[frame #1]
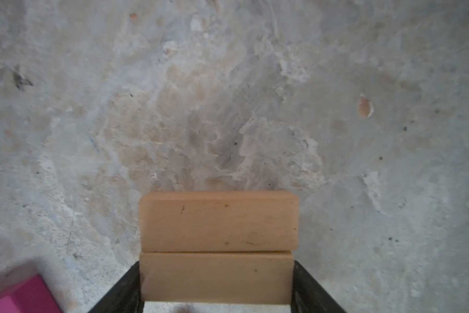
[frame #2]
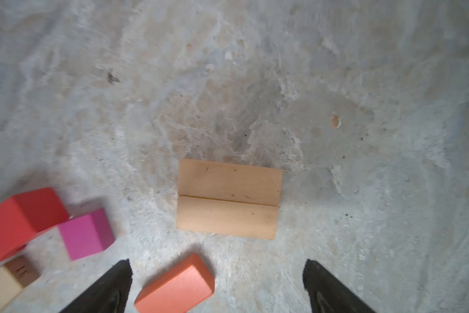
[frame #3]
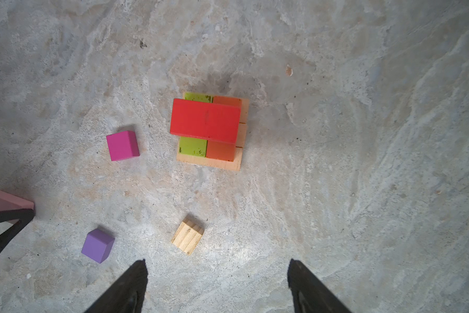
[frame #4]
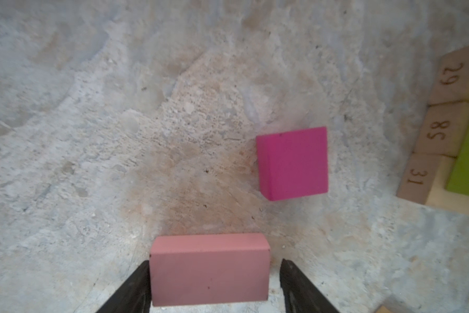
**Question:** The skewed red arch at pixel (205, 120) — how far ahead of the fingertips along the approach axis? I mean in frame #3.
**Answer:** Roughly 90 mm ahead of the tips.

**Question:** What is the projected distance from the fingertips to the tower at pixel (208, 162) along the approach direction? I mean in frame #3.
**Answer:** About 121 mm along the axis.

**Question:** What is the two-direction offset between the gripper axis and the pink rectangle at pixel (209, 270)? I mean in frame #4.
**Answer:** Correction is 3 mm left and 7 mm up.

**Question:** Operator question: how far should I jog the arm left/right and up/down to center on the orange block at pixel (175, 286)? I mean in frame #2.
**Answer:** 31 mm left and 52 mm down should do it.

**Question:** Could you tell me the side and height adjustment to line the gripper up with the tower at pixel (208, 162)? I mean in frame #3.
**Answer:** You'd go 8 mm left and 4 mm up.

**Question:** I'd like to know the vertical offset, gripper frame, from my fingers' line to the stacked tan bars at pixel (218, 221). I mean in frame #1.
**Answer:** Nudge it 30 mm up.

